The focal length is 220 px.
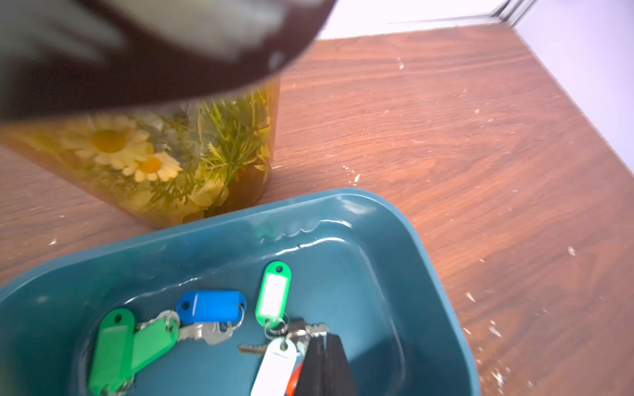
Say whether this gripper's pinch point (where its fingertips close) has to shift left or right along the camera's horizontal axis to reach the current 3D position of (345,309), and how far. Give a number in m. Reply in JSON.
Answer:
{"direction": "right", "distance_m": 0.024}

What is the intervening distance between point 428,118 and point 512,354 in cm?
26.2

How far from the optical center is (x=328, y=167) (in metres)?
0.237

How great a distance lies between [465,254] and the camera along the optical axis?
0.782 ft

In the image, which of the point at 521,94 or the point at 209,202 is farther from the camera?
the point at 521,94

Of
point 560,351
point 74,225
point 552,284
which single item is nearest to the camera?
point 74,225

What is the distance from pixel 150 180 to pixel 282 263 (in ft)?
0.354

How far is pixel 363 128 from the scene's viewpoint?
0.267 m

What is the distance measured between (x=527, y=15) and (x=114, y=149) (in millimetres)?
658

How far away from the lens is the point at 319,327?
0.179 m

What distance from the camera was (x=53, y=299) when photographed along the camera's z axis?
12.1 cm

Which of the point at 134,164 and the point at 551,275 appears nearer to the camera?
the point at 134,164

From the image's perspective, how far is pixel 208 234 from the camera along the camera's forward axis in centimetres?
13.8

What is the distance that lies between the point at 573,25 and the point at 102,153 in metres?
0.646

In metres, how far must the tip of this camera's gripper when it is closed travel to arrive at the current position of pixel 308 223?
0.093

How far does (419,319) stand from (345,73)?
27.7 cm

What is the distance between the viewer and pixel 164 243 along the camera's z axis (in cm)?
12.8

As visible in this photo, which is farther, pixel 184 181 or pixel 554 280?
pixel 554 280

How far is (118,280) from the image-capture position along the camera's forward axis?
141 millimetres

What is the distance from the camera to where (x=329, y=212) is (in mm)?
172

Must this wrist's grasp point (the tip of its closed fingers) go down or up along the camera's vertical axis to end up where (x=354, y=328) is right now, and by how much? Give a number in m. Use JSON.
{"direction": "down", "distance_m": 0.043}

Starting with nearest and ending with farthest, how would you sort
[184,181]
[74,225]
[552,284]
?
[184,181] < [74,225] < [552,284]

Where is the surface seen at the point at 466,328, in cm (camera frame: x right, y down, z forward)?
(14.2, 10.5, 21.1)

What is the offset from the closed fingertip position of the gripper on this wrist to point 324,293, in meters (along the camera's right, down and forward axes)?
(0.006, 0.016, 0.095)

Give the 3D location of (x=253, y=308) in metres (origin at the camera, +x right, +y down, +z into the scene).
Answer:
(-0.050, 0.073, 0.175)

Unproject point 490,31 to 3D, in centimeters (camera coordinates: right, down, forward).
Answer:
(33.3, -32.2, 42.7)

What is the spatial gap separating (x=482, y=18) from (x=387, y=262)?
0.509 meters
